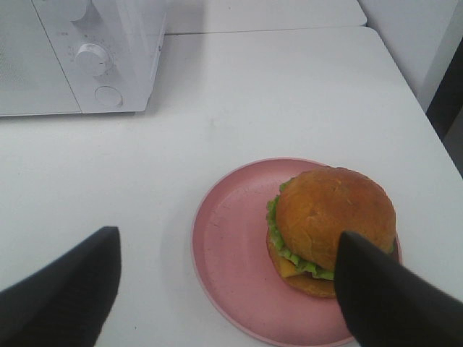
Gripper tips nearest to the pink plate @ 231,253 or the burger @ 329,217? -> the burger
